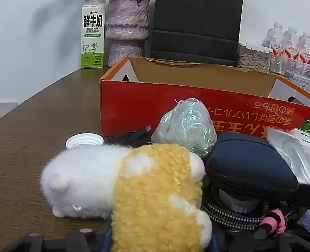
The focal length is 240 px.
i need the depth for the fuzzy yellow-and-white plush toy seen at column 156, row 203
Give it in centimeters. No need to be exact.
12
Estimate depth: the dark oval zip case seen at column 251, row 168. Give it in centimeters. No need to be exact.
16
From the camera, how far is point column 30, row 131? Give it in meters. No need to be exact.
0.31
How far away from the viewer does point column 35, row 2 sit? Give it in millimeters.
736
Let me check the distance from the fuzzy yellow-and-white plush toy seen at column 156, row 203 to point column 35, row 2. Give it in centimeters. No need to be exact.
93
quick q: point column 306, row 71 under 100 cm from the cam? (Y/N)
Y
